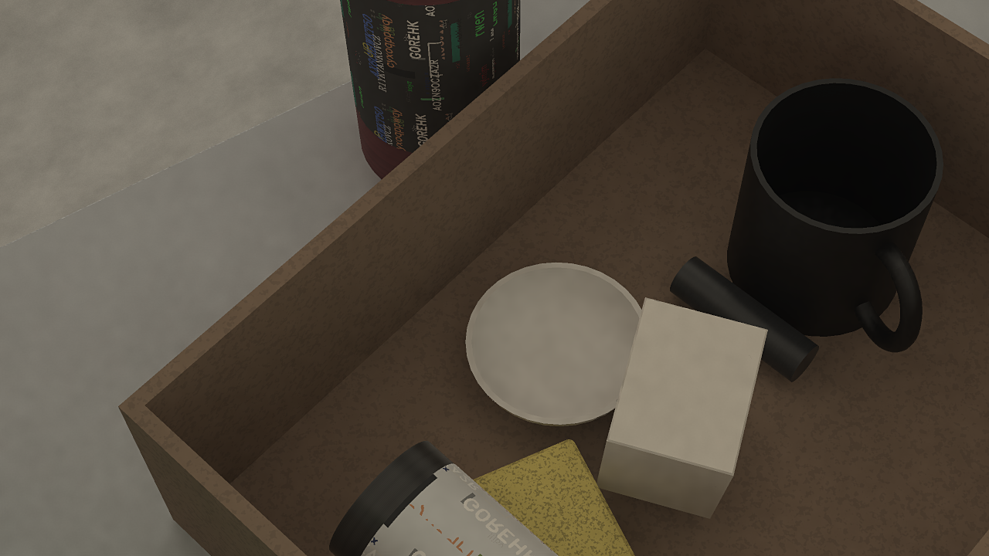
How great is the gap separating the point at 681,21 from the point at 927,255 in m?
0.18

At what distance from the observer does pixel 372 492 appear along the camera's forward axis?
63.3cm

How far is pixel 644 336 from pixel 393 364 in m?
0.16

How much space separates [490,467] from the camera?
2.469 feet

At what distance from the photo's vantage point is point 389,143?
806mm

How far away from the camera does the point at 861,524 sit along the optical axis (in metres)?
0.73

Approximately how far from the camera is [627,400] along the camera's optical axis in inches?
26.05

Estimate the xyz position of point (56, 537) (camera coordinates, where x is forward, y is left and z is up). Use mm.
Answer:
(740, 207, -123)

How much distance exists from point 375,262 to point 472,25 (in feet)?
0.39

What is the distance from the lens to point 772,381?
775mm

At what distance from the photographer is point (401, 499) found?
632mm

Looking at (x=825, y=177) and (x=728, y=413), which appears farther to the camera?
(x=825, y=177)

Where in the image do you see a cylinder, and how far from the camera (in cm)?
(744,308), 77.1 cm

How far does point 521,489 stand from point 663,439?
0.09 meters

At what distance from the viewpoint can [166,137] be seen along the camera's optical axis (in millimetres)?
1302

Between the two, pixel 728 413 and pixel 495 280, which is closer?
pixel 728 413

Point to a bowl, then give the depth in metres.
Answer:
[553,343], 0.783 metres

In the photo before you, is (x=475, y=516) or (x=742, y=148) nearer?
(x=475, y=516)

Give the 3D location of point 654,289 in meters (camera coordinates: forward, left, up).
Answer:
(0.803, -0.082, -0.006)
